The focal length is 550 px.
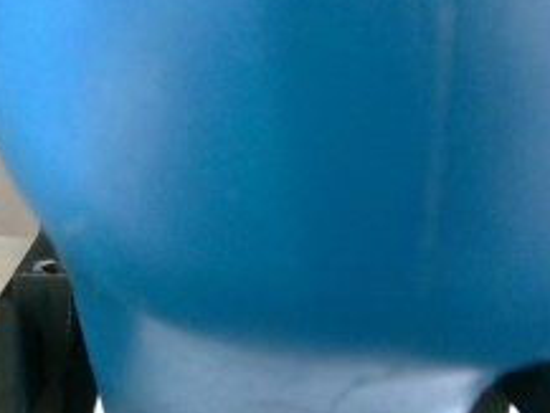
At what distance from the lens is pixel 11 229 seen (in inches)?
38.08

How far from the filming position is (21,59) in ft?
0.136

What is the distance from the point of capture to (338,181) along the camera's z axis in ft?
0.142

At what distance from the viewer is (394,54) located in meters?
0.041

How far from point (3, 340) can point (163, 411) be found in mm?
23

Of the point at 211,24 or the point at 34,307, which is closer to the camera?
the point at 211,24

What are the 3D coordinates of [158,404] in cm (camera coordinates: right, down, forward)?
(-1.4, 2.4, 6.6)

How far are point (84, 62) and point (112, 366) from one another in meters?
0.040

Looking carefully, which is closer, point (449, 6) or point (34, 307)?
point (449, 6)

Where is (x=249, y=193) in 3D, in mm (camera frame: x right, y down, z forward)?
(-2, -1, 43)

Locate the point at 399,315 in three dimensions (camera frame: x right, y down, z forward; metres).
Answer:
(0.010, 0.009, 0.050)

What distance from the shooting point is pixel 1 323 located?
71 mm

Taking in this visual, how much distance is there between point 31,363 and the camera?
0.246 ft

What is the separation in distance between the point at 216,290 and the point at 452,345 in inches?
0.91

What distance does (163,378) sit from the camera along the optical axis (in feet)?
0.199

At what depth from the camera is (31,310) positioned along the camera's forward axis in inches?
3.12

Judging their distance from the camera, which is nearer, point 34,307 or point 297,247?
point 297,247

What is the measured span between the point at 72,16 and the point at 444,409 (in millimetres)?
61

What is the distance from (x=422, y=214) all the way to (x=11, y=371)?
0.050m

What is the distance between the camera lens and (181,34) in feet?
0.128
